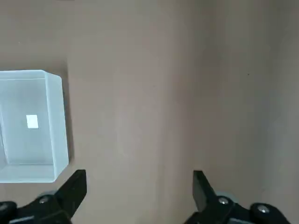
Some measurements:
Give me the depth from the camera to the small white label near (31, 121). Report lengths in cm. Around 61.1 cm.
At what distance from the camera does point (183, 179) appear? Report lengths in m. Around 0.625 m.
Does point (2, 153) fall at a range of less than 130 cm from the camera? Yes.
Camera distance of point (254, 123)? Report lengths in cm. Around 59.1 cm.
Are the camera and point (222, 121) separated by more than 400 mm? Yes.
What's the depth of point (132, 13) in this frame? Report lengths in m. Around 0.558 m.
